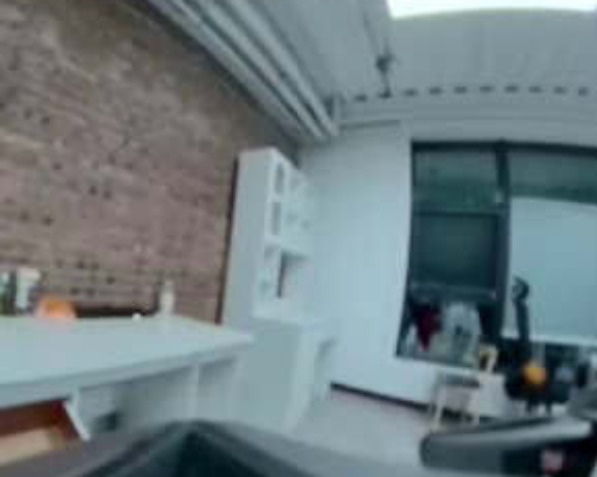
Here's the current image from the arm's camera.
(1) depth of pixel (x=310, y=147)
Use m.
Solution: Around 3.334 m
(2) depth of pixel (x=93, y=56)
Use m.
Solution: Around 1.115 m
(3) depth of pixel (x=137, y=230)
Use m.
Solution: Around 1.409 m
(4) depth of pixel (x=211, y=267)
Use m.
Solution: Around 2.013 m
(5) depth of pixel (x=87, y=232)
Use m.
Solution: Around 1.130 m
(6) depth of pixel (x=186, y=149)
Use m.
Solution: Around 1.750 m
